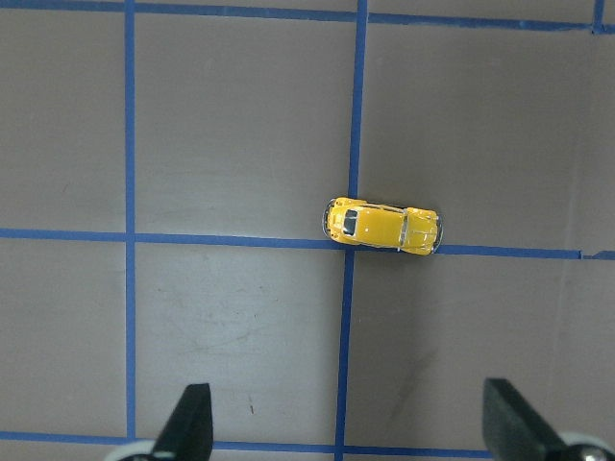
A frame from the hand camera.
does the tool need to go right to center on the yellow toy car at pixel [353, 221]
yes
how much further does the gripper need to advance to be level with the yellow toy car at pixel [353, 221]
29.9 cm in the pointing direction.
Compute the up-down displacement of the yellow toy car at pixel [353, 221] from the gripper's pointing axis in the gripper's frame.
It's 3.5 cm up.
